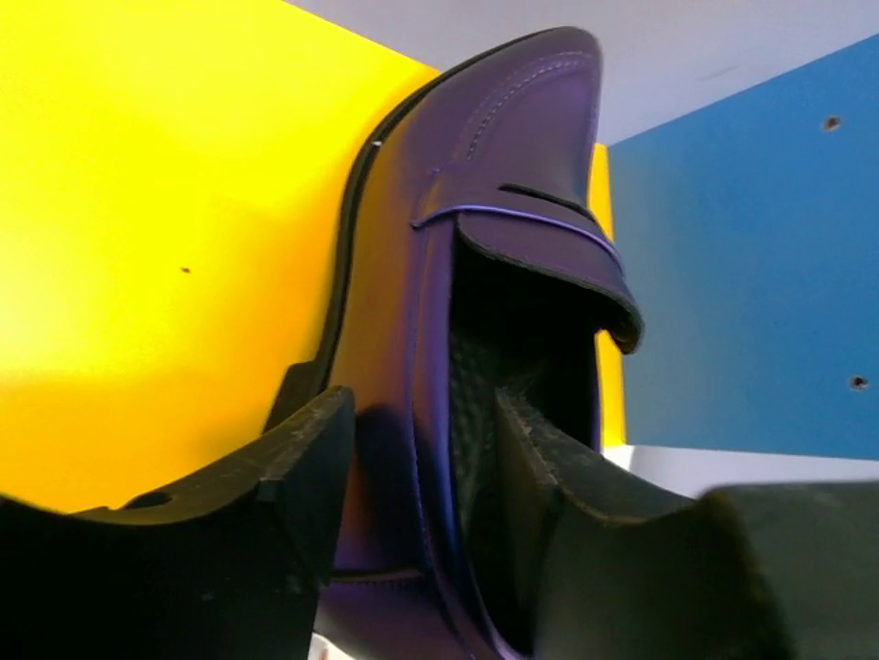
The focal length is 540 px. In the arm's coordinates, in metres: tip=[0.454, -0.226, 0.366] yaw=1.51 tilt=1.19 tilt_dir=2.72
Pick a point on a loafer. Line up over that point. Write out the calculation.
Loafer: at (508, 179)
Where the gripper would land: (422, 396)
Error right in the picture ≈ 0.036 m
Error up in the picture ≈ 0.075 m
Picture right, in the arm's axes = (cos(yaw), sin(yaw)) = (cos(1.51), sin(1.51)) = (0.061, 0.998)
Picture up, in the arm's axes = (-sin(yaw), cos(yaw)) = (-0.998, 0.061)
Move = error right · picture right + error up · picture up = 0.036 · (0.061, 0.998) + 0.075 · (-0.998, 0.061) = (-0.073, 0.041) m
Goal = tip + move = (0.454, -0.226) + (-0.073, 0.041) = (0.381, -0.185) m
Distance to move = √((-0.073)² + 0.041²) = 0.084 m
Lined up before moving (within 0.02 m)? 0.084 ≥ 0.02, so no
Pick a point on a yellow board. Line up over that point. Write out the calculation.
Yellow board: at (151, 234)
Where the gripper would land: (422, 396)
Error right in the picture ≈ -0.055 m
Error up in the picture ≈ 0.055 m
Picture right, in the arm's axes = (cos(yaw), sin(yaw)) = (cos(1.51), sin(1.51)) = (0.061, 0.998)
Picture up, in the arm's axes = (-sin(yaw), cos(yaw)) = (-0.998, 0.061)
Move = error right · picture right + error up · picture up = -0.055 · (0.061, 0.998) + 0.055 · (-0.998, 0.061) = (-0.058, -0.052) m
Goal = tip + move = (0.454, -0.226) + (-0.058, -0.052) = (0.396, -0.278) m
Distance to move = √((-0.058)² + (-0.052)²) = 0.078 m
Lined up before moving (within 0.02 m)? 0.078 ≥ 0.02, so no
